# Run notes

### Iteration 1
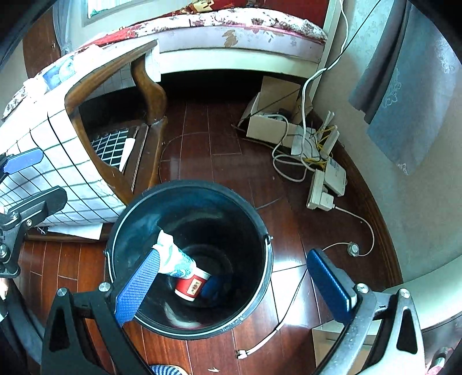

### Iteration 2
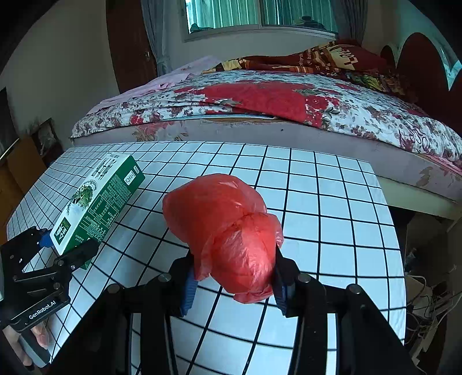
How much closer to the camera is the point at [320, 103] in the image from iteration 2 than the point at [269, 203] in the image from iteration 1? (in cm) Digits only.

24.1

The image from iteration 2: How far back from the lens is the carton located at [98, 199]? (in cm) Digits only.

13.3

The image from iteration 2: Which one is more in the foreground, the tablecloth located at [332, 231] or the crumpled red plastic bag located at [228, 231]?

crumpled red plastic bag

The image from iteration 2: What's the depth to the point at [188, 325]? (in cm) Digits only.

12.9

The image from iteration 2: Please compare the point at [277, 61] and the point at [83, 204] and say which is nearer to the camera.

point at [83, 204]

